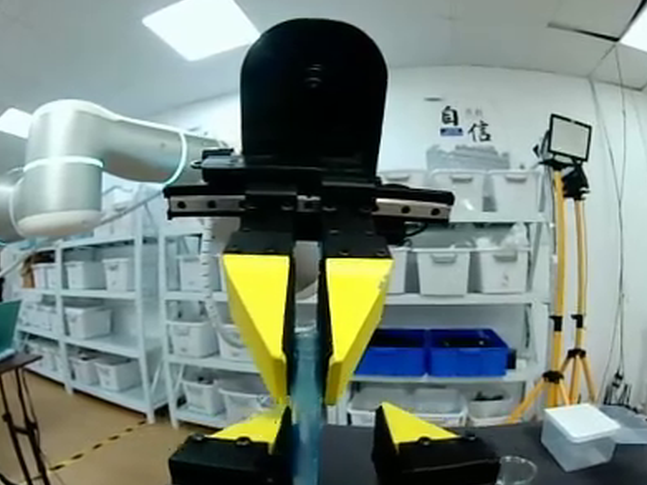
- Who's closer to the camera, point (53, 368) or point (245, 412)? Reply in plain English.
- It's point (245, 412).
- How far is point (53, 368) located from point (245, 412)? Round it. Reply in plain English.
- Close to 2.3 meters.
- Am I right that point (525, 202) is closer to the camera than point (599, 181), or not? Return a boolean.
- True
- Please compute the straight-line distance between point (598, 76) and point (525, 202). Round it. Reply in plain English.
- About 1.7 meters.
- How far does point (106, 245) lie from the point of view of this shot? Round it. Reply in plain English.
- Close to 2.9 meters.
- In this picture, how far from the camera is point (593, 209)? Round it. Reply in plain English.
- About 2.0 meters from the camera.
